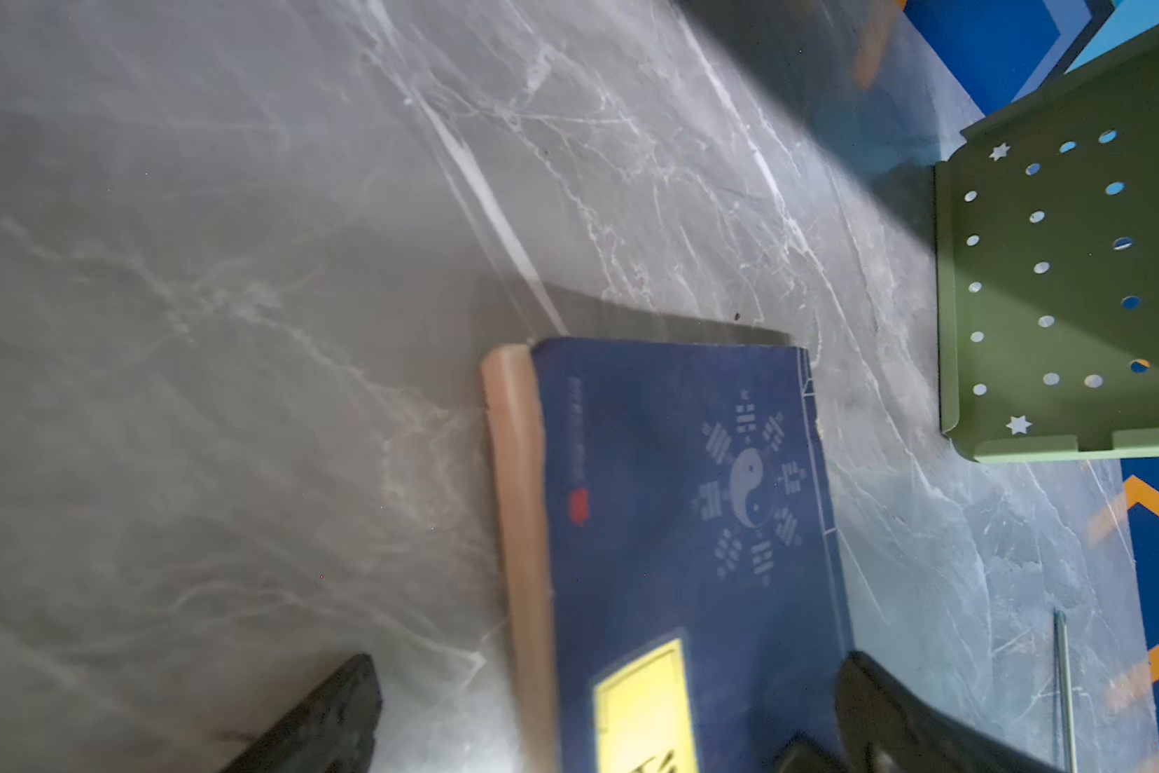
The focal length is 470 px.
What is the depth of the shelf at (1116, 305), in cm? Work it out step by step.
Real size ≈ 20.4 cm
Edges: (1116, 47), (1116, 457)
Size in the image = 457 - 47 = 410 px
Distance = focal length * real size / size in the image = 470 * 20.4 / 410 = 23.4 cm
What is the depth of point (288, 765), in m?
0.068
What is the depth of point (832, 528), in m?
0.176
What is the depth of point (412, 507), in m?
0.108
